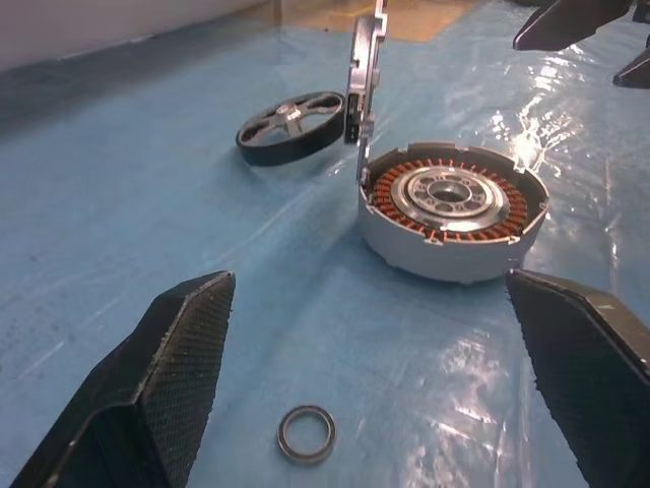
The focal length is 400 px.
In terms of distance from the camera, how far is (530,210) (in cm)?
19.7

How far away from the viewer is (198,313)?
3.16 inches

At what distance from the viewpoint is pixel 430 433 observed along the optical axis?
0.464ft

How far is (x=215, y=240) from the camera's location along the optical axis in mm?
230

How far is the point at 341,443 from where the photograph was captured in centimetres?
14.0

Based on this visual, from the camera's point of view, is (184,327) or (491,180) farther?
(491,180)

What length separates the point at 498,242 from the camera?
0.174 m

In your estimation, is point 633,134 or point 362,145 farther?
point 633,134

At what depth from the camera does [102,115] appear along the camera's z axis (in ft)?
1.234

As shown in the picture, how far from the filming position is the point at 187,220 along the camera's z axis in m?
0.246

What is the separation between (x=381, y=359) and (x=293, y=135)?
0.539 feet

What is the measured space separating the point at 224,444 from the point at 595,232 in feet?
0.716

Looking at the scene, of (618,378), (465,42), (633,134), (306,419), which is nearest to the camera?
(618,378)

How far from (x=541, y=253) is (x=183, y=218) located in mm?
207

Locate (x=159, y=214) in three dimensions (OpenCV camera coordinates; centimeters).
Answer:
(-10.4, -2.1, 25.1)

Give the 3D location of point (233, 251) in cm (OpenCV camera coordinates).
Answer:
(-5.1, 0.2, 22.2)

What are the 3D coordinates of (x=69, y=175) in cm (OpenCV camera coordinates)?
(-18.7, -5.3, 29.0)

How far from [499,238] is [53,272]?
0.227 m

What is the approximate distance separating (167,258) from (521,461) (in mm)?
187

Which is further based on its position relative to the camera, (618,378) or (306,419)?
(306,419)

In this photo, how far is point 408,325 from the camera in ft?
0.584

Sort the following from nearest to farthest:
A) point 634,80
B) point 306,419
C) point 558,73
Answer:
point 306,419 < point 634,80 < point 558,73

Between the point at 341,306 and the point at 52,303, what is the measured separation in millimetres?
143
